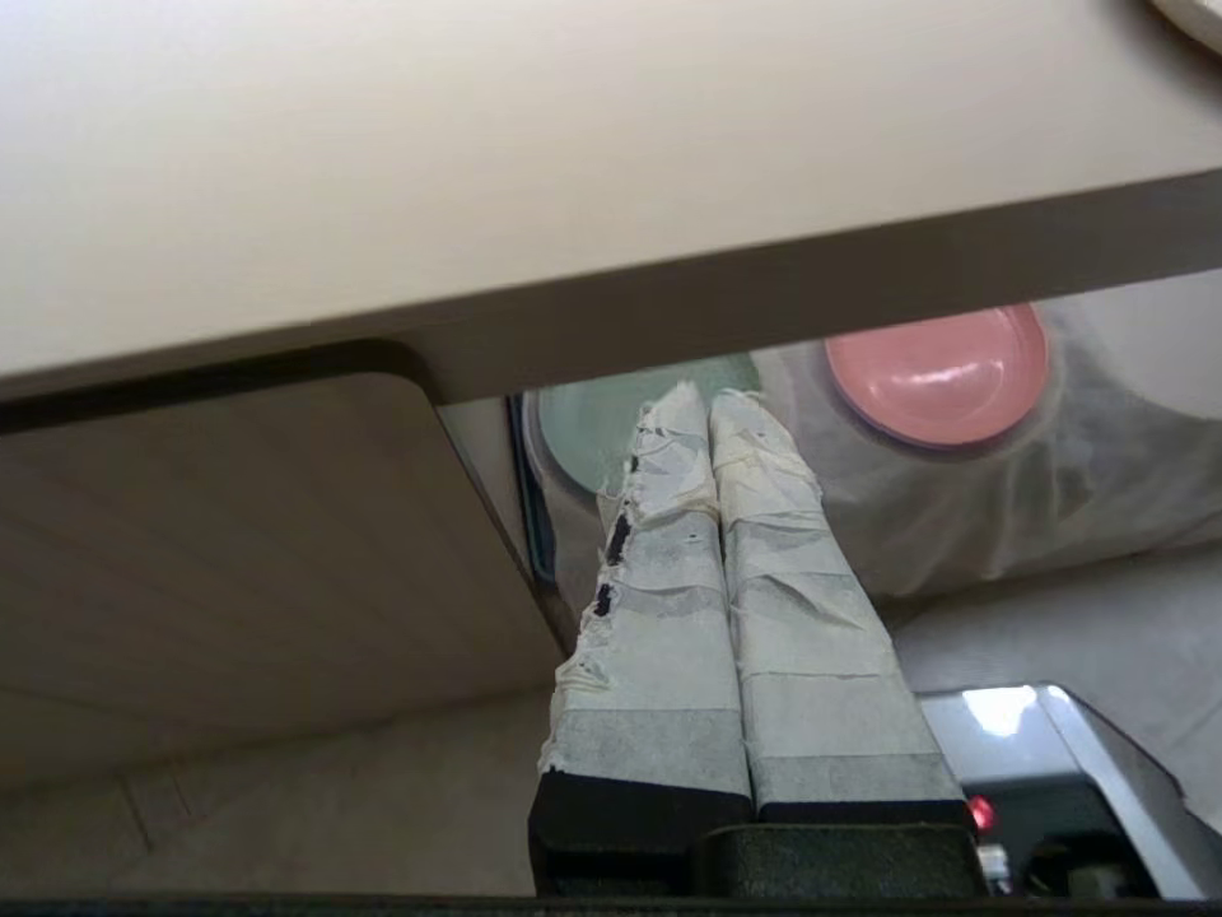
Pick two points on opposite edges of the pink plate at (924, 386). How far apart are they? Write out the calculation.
True size ≈ 18.1 cm
Edges: (846, 400), (1048, 365)
Size in the image = sqrt((1048 - 846)^2 + (400 - 365)^2) = 205 px
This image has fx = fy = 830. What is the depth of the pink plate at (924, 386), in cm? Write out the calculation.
Distance from the camera = focal length * true size / size in the image = 830 * 18.1 / 205 = 73.3 cm
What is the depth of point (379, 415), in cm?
34.7
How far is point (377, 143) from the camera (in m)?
0.33
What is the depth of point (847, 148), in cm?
31.9
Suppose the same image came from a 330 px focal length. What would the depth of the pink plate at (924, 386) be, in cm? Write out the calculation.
Distance from the camera = focal length * true size / size in the image = 330 * 18.1 / 205 = 29.1 cm
